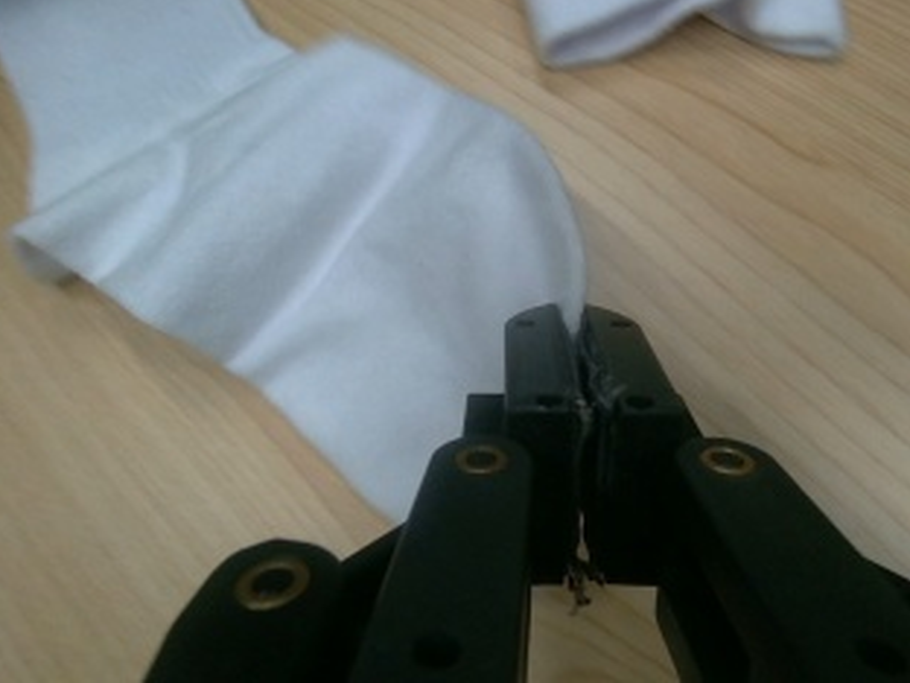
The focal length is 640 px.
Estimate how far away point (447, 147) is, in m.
0.147
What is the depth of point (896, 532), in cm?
12.8
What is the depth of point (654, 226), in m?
0.156
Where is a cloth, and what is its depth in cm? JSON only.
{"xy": [310, 208], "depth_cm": 15.4}
